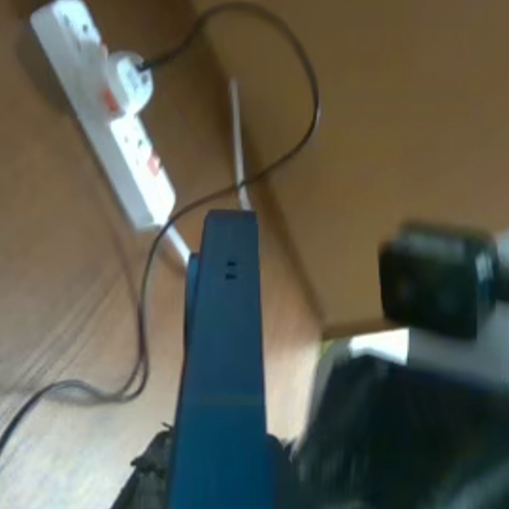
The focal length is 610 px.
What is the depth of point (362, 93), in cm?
85.3
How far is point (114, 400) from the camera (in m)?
0.47
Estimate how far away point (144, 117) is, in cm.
63.6
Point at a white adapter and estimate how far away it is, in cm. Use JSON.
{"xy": [108, 87], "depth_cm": 49.5}
